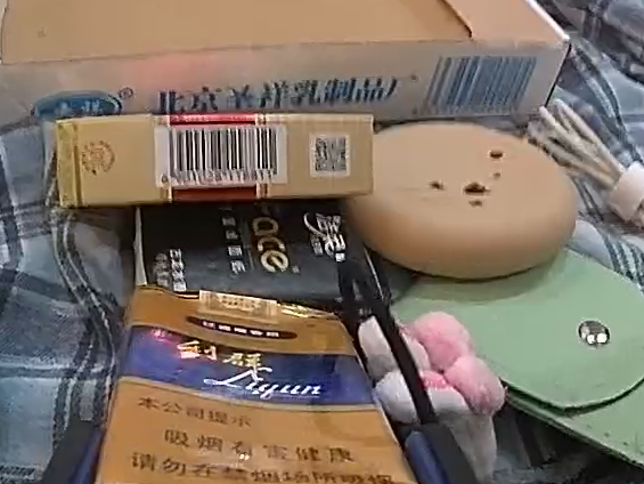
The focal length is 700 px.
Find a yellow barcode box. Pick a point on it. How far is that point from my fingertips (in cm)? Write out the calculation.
Where the fingertips would meet: pixel (249, 440), depth ≈ 13.1 cm
Yellow barcode box: pixel (215, 161), depth ≈ 18.6 cm
Forward = object depth − fingertip depth = 18.6 − 13.1 = 5.5 cm
Right of the fingertips ≈ -0.9 cm
Down from the fingertips ≈ -6.0 cm
Distance = √(forward² + right² + down²) = √(5.5² + (-0.9)² + (-6.0)²) = 8.2 cm
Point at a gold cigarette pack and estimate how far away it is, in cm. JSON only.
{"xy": [244, 444], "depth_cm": 11.0}
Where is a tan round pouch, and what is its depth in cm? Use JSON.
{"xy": [466, 204], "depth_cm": 20.9}
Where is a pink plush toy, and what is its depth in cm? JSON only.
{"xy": [443, 381], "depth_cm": 15.9}
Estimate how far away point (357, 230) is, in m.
0.212
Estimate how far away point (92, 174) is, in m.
0.180
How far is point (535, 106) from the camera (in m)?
0.288
